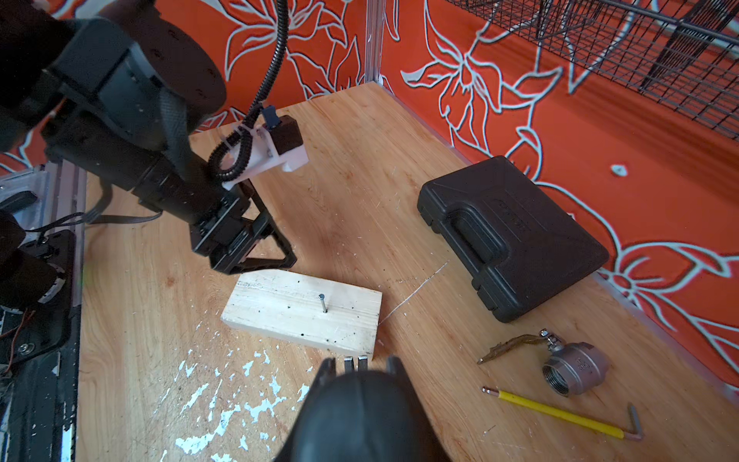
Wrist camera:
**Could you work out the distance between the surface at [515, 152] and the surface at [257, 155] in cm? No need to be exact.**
48

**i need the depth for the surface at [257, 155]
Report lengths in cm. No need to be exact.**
26

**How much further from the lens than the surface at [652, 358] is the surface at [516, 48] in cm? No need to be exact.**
8

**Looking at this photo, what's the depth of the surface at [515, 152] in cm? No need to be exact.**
51

